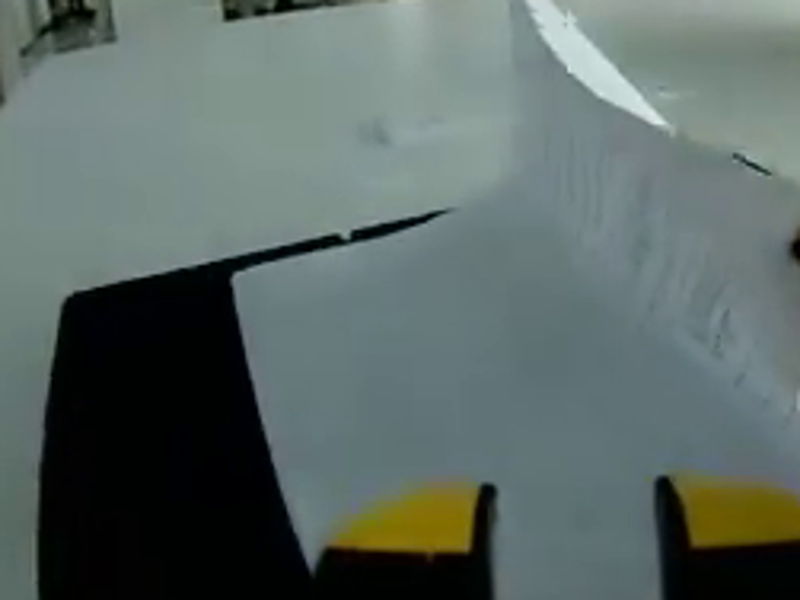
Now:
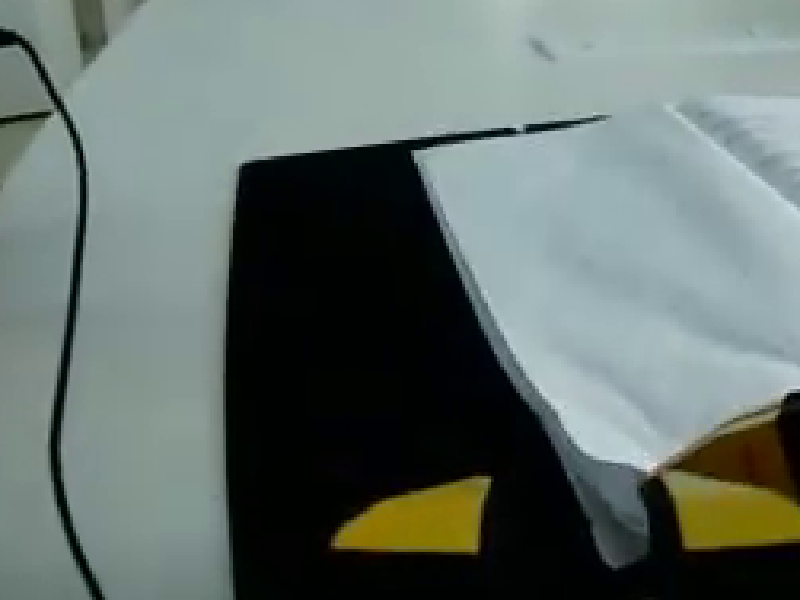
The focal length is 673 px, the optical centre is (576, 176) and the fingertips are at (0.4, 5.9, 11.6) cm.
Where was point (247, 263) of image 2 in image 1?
[63, 410]
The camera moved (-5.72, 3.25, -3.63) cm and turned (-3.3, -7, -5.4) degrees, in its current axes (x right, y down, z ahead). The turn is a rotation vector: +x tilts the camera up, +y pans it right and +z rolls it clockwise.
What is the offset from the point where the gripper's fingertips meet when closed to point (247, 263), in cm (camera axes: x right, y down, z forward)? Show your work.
Match in image 1: (63, 410)
Lens distortion: too large to triangulate
Depth by eye ≈ 30.6 cm
Right of the camera ≈ -16.5 cm
Down from the camera ≈ 4.4 cm
Offset = (right, down, depth) - fingertips = (-16.5, 4.4, 30.6) - (0.4, 5.9, 11.6) = (-16.9, -1.5, 19.0) cm
Between the fingers? no
